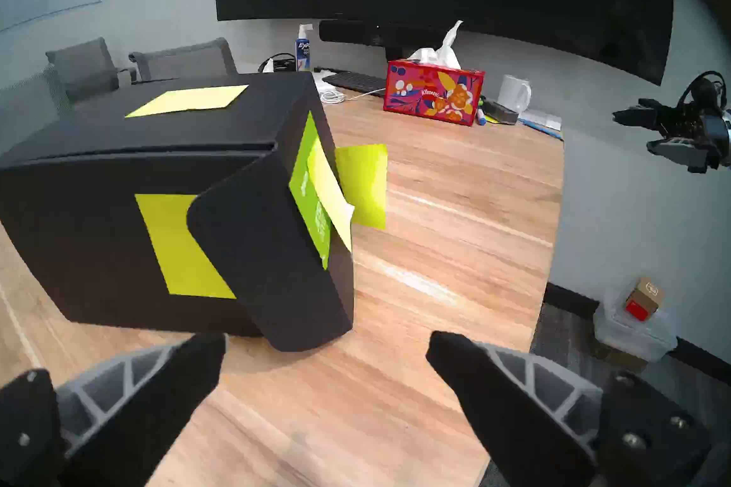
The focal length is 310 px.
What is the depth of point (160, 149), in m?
0.149
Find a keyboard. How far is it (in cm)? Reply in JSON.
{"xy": [356, 81], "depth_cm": 98.5}
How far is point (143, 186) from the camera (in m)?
0.157
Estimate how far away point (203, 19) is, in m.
1.432
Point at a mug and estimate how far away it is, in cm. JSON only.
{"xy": [516, 92], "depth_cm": 81.4}
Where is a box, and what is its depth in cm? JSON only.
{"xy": [435, 92], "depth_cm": 69.8}
